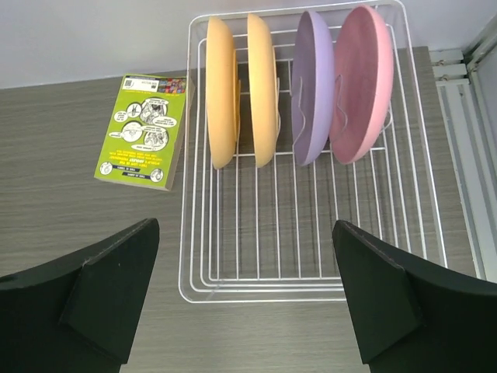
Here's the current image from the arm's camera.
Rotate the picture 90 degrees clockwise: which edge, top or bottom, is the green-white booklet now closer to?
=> top
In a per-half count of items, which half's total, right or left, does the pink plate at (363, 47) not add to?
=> left
